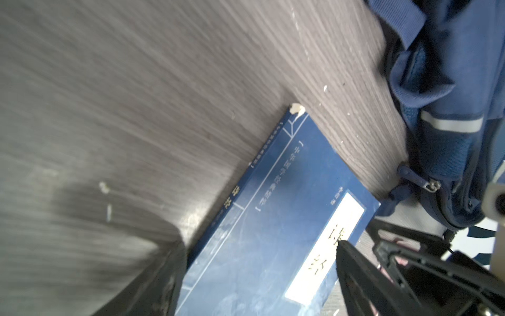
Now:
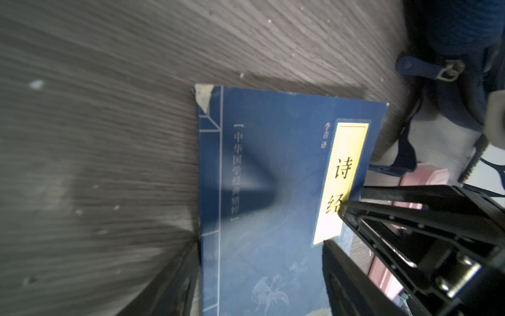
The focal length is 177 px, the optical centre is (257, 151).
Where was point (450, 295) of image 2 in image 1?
out of view
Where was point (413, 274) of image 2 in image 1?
moved
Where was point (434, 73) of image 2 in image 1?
[422, 183]
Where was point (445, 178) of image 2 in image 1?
hidden
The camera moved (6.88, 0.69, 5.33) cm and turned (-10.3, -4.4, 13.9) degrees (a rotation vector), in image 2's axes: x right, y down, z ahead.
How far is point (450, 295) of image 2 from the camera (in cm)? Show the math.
In image 1: out of view, so can't triangulate
Depth ≈ 10.2 cm
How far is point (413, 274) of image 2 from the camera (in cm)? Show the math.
In image 1: it moved, so can't triangulate
Depth ≈ 11.5 cm
